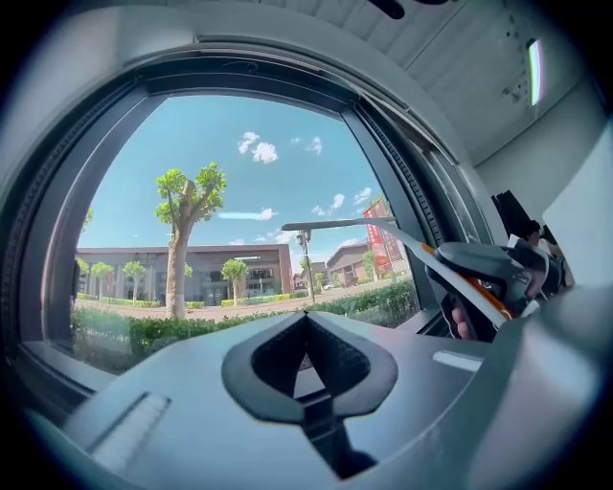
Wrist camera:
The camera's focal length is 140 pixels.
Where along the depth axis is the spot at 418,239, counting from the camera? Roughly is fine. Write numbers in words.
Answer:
ten inches
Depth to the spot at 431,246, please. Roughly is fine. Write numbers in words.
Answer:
nine inches
